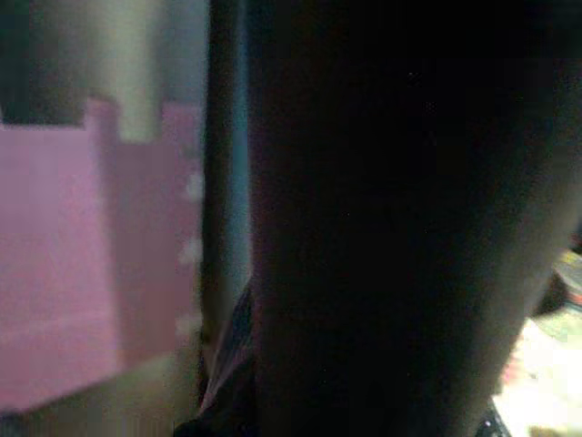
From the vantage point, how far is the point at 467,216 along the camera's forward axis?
44 millimetres

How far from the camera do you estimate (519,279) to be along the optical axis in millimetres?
51

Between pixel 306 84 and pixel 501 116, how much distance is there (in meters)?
0.021

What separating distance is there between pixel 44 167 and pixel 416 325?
1.422 feet

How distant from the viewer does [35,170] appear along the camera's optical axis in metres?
0.375

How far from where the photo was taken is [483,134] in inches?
1.59

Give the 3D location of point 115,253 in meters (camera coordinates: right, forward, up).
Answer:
(-0.226, 0.465, -0.048)

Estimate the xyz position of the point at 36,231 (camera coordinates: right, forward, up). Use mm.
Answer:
(-280, 399, -18)

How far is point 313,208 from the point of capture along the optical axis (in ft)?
0.153

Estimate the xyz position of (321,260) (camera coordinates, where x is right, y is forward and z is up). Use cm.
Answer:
(0.4, 4.8, -0.6)

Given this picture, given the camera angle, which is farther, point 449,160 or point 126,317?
point 126,317

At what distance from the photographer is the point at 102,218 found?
1.436 ft

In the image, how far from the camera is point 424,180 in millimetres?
43

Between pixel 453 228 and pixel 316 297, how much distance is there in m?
0.020

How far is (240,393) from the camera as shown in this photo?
0.063m

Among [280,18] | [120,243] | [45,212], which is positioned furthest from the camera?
[120,243]

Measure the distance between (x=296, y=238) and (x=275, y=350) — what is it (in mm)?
21

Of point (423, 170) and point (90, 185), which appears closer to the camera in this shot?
point (423, 170)

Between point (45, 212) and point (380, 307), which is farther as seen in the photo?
point (45, 212)

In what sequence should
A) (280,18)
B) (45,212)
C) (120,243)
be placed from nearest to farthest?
1. (280,18)
2. (45,212)
3. (120,243)

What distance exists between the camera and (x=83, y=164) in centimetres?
40.1

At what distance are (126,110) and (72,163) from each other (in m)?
0.082
